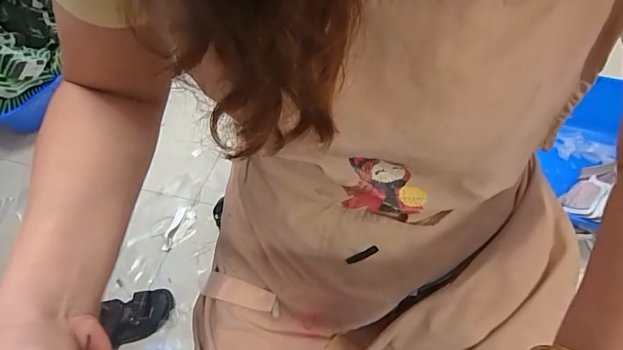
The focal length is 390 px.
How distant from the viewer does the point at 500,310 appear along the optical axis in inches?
13.83

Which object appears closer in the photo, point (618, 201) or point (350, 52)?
point (350, 52)

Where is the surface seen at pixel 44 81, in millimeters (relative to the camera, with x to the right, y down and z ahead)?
(-915, -321, 1334)

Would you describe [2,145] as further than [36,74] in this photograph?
Yes

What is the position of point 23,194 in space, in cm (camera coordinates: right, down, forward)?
(-96.5, 6.5, 130.9)

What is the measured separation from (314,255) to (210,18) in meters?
0.221

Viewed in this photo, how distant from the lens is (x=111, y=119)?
30.7 centimetres

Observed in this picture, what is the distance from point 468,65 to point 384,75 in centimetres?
4.2

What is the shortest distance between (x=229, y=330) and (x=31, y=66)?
1304mm

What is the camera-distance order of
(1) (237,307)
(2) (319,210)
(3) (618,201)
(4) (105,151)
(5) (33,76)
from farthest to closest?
(5) (33,76) → (1) (237,307) → (2) (319,210) → (4) (105,151) → (3) (618,201)

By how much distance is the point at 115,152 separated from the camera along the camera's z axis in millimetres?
299

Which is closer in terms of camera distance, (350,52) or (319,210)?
(350,52)

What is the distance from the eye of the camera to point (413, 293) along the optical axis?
34.5 centimetres

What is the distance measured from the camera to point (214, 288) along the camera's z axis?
1.470ft

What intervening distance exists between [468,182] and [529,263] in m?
0.168

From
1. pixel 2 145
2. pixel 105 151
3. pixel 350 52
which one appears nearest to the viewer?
pixel 350 52

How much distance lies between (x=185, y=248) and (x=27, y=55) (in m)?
0.815

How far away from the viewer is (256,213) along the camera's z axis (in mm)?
382

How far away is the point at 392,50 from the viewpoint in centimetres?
19.3

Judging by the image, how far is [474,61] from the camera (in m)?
0.174

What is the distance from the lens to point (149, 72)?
335 millimetres

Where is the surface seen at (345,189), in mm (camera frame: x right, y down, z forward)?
(27, 12, 309)

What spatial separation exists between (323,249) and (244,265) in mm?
119
